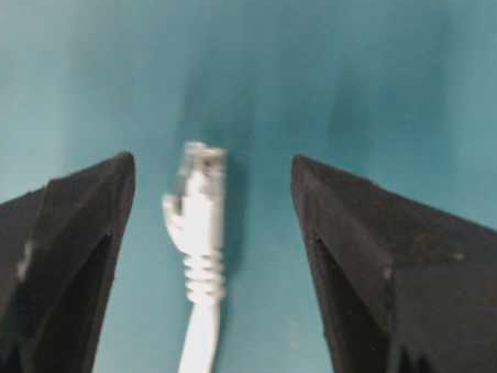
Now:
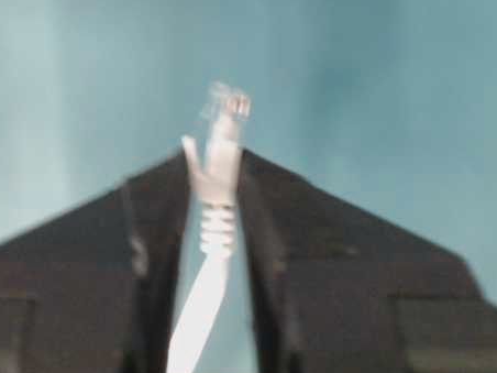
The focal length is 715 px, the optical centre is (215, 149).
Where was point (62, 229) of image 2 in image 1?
on the gripper
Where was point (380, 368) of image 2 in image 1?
on the gripper
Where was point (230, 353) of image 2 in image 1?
out of view
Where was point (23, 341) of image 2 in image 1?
on the gripper
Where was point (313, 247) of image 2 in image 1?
on the gripper
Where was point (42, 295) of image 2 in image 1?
on the gripper
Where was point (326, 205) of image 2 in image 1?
on the gripper
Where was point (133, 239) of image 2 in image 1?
on the gripper
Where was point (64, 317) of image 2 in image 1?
on the gripper
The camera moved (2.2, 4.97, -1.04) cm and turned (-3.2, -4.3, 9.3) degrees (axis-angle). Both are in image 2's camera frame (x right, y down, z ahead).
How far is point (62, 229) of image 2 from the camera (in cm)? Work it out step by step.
In image 1: it moves with the camera, so can't triangulate
Depth by eye ~ 9.5 cm
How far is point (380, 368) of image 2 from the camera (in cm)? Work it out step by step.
In image 1: it moves with the camera, so can't triangulate
Depth by eye ~ 6.9 cm
